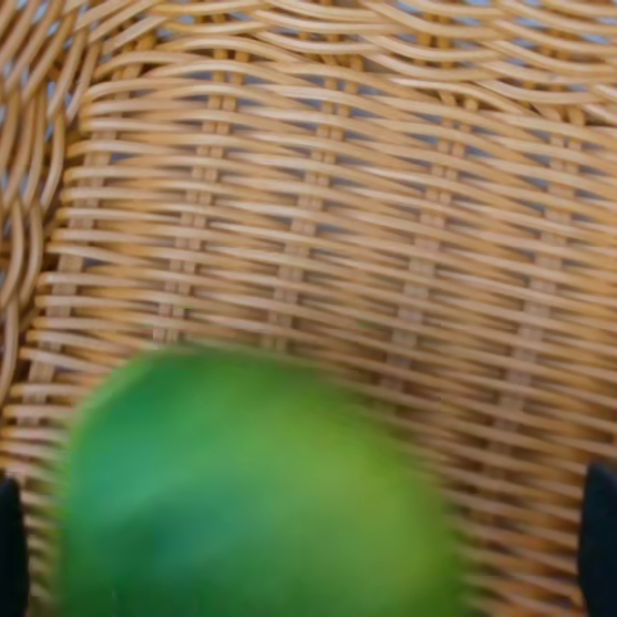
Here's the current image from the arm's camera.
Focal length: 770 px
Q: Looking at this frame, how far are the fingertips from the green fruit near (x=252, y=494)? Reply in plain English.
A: The straight-line distance between the gripper tips and the green fruit near (x=252, y=494) is 0.02 metres.
